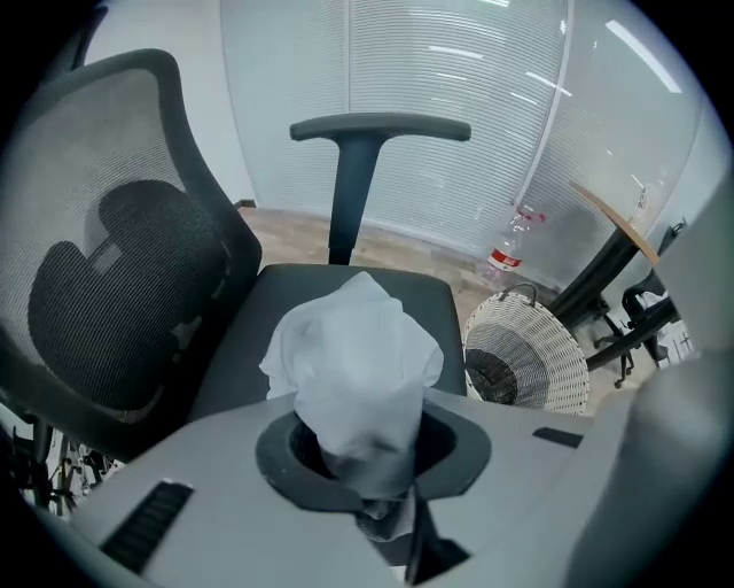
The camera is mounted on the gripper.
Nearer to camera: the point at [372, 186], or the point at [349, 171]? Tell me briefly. The point at [349, 171] is in front.
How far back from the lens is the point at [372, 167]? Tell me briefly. Somewhere near 0.233 m.
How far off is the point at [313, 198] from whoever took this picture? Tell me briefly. Roughly 1.307 m from the viewpoint.
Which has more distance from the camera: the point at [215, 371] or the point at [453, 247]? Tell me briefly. The point at [453, 247] is further away.
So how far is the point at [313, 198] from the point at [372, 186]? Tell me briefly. approx 0.530 m
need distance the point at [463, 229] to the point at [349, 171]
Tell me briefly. The distance is about 1.122 m.
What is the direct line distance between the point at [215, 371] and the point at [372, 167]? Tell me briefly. Looks like 0.452 m.
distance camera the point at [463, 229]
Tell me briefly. The point at [463, 229] sits about 1.068 m away.
